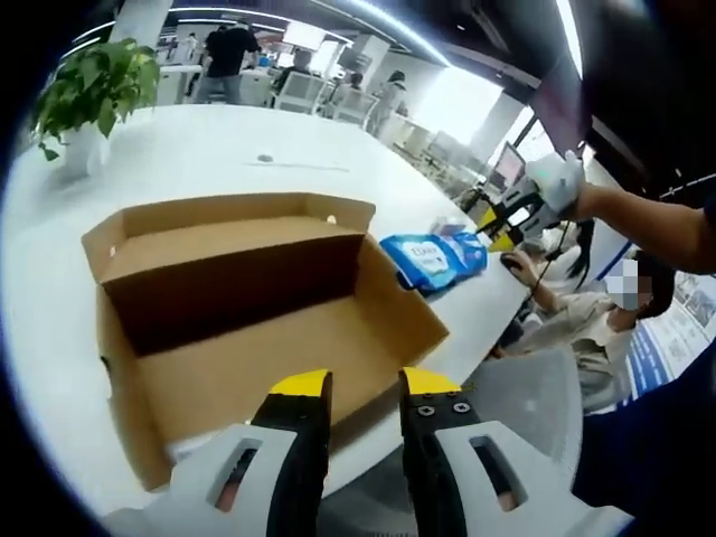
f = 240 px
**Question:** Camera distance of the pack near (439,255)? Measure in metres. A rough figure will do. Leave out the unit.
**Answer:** 0.44

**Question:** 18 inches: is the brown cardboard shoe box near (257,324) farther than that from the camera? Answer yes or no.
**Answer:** No.

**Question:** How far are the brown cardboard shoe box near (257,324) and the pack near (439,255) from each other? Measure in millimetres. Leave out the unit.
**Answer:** 344

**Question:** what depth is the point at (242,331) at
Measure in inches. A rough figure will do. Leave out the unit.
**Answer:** 9

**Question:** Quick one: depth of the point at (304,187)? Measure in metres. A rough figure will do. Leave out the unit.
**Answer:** 0.47

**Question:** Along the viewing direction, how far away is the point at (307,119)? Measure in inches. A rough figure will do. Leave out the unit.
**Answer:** 35

